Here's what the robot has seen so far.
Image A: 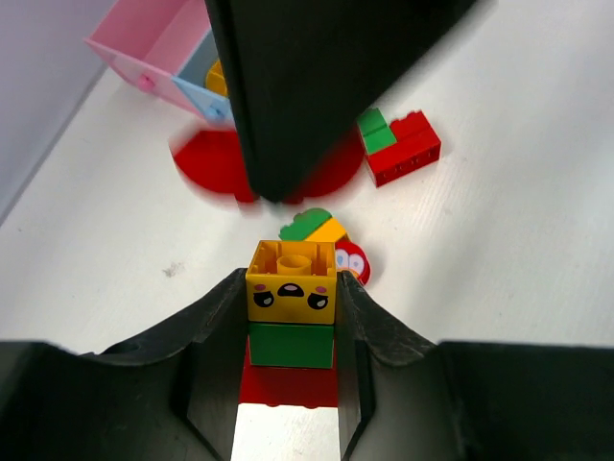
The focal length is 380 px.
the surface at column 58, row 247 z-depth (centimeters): 43.1
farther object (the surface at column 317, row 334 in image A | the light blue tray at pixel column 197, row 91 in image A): light blue tray at pixel column 197, row 91 in image A
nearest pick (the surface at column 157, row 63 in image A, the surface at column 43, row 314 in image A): surface at column 43, row 314 in image A
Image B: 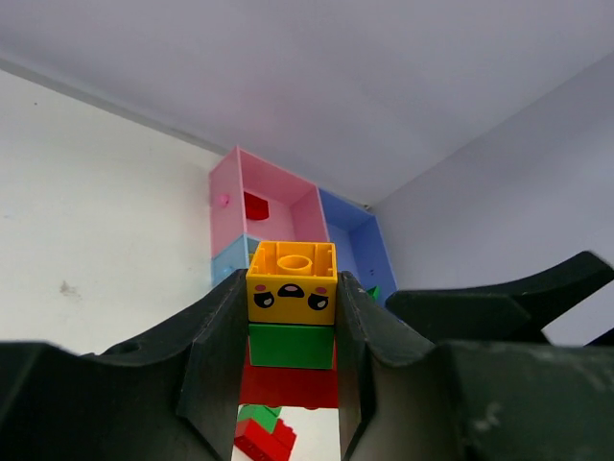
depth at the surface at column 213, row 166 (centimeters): 59.0
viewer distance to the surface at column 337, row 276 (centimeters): 13.6
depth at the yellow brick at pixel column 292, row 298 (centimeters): 12.9
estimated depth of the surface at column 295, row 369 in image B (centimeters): 14.2
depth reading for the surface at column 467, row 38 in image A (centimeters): 37.7
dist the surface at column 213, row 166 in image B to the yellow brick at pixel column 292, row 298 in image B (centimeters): 49.8
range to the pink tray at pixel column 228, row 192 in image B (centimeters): 51.4
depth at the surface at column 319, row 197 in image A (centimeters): 12.9
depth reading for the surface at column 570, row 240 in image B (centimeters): 63.9
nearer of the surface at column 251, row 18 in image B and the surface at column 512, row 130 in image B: surface at column 251, row 18 in image B
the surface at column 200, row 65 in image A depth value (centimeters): 38.3
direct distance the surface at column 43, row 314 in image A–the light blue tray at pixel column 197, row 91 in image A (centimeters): 29.5
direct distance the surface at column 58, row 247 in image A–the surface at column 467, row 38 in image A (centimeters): 50.3
